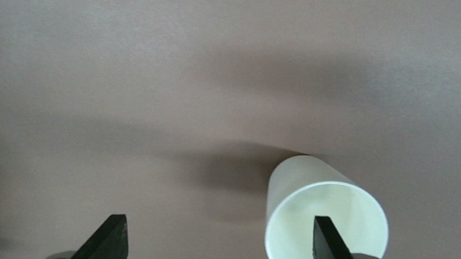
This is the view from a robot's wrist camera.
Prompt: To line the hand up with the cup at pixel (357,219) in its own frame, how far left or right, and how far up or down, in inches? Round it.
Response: Right 4 in, then down 1 in.

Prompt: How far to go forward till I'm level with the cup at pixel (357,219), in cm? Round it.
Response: About 7 cm.

